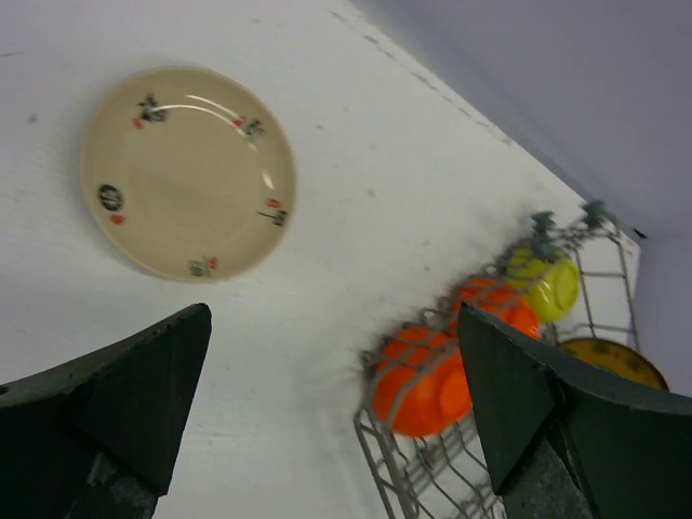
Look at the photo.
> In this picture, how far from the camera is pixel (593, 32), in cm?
39.7
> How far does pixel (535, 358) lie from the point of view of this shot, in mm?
94
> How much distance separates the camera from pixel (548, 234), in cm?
58.5
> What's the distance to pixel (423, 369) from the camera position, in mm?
347
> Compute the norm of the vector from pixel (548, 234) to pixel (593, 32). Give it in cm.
26.3
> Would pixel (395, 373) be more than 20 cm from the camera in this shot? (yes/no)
yes
